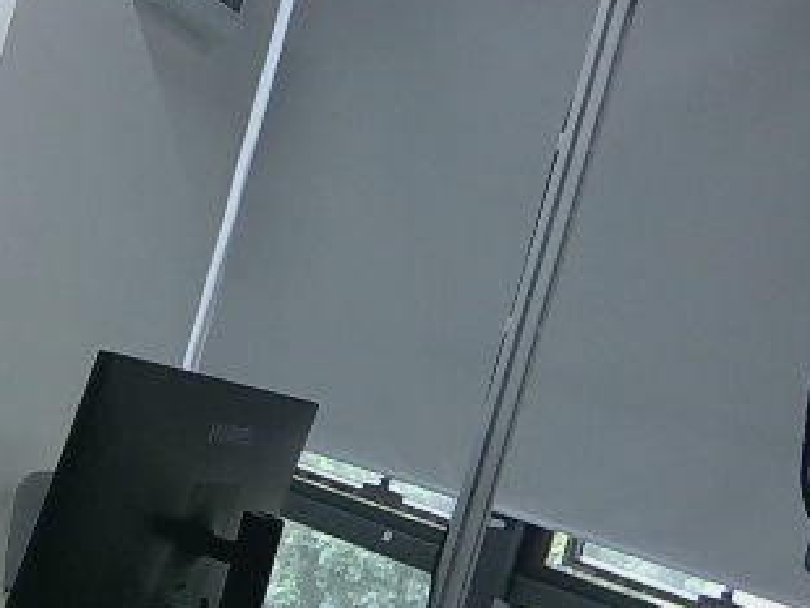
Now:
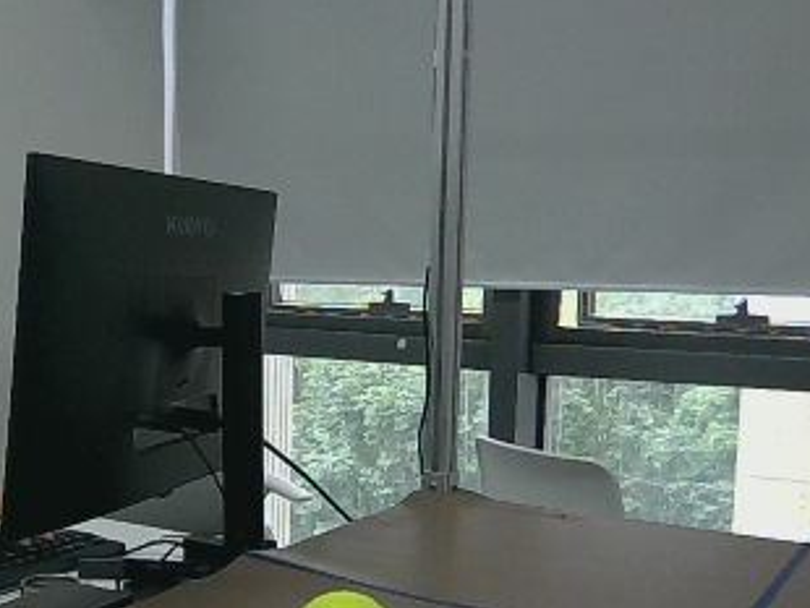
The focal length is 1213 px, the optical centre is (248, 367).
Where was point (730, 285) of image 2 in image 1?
[722, 575]
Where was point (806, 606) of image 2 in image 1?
out of view
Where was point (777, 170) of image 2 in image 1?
[795, 477]
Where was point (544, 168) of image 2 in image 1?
[570, 408]
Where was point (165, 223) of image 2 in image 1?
[209, 428]
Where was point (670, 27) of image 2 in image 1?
[724, 310]
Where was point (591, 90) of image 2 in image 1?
[634, 347]
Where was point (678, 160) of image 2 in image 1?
[701, 439]
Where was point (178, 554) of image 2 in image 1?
out of view
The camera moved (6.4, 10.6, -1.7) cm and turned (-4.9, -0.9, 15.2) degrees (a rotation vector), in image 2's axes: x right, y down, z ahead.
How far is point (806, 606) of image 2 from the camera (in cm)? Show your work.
Match in image 1: out of view, so can't triangulate
Depth by eye ≈ 95.9 cm
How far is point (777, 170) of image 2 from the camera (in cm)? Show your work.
Match in image 1: (795, 477)
Lens distortion: small
Without the rotation = (795, 477) rotated by (4.9, 0.9, -15.2) degrees = (815, 224)
Disparity in y = 224 - 170 = 54 px
Pixels from centre = 224 - 367 = -143 px
Depth = (focal length · move down - pixels from centre · move ahead) / disparity = (1213 · 10.6 - (-143) · (-1.7)) / 54 = (12857.8 - 243.1) / 54 = 12614.7 / 54 = 233.6 cm
